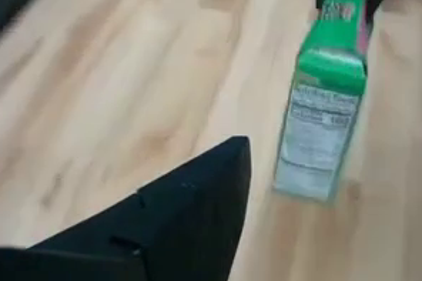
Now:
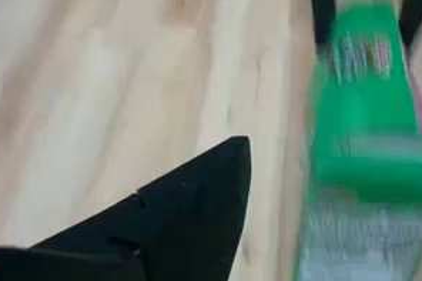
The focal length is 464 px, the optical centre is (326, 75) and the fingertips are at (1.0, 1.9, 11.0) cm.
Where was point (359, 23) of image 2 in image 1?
out of view
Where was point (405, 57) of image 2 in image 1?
[363, 16]
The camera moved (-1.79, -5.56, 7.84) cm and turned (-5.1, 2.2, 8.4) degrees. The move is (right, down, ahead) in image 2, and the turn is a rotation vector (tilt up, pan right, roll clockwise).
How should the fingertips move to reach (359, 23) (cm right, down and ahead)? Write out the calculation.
Match in image 1: out of view, so can't triangulate
Depth by eye ≈ 16.3 cm
Right of the camera = (x - centre x) × depth / focal length = (359 - 326) × 16.3 / 464 = 1.2 cm
Down from the camera = (y - centre y) × depth / focal length = (23 - 75) × 16.3 / 464 = -1.8 cm
Offset = (right, down, depth) - fingertips = (1.2, -1.8, 16.3) - (1.0, 1.9, 11.0) = (0.2, -3.7, 5.3) cm
Between the fingers? no
